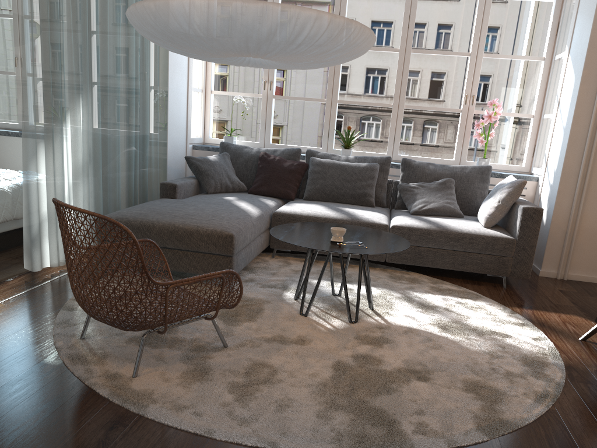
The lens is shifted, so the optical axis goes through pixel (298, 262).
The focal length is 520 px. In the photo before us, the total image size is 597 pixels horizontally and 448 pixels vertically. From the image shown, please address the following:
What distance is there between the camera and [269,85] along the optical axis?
5.44 m

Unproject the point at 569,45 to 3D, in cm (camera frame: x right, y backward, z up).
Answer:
(234, -444, 187)

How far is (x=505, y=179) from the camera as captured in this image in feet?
14.0

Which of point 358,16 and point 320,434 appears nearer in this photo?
point 320,434

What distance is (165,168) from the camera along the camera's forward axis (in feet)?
15.9

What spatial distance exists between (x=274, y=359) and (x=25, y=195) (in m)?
1.79

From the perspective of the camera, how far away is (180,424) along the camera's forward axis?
1.89 m

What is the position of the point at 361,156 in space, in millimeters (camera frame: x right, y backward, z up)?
(600, -4939, 1016)

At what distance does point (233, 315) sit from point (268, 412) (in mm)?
1026

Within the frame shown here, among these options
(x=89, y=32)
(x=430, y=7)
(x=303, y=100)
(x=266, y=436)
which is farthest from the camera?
(x=430, y=7)

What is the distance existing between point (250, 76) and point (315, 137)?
35.5 ft

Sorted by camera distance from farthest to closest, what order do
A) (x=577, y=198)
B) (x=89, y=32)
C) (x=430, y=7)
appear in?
1. (x=430, y=7)
2. (x=577, y=198)
3. (x=89, y=32)

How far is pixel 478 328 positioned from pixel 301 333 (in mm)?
1110

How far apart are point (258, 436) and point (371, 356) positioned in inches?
35.5

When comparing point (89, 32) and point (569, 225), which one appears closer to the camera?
point (89, 32)

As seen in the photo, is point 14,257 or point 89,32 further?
point 89,32

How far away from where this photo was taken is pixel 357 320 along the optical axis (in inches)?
119

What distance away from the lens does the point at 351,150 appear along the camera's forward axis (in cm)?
524

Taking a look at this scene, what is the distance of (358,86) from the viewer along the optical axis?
5829cm

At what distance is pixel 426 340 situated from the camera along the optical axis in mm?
2846

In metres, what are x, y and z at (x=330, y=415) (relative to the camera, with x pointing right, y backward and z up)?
(0.13, -2.03, -0.60)

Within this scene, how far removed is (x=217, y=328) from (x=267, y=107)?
360cm

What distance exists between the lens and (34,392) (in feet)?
6.67
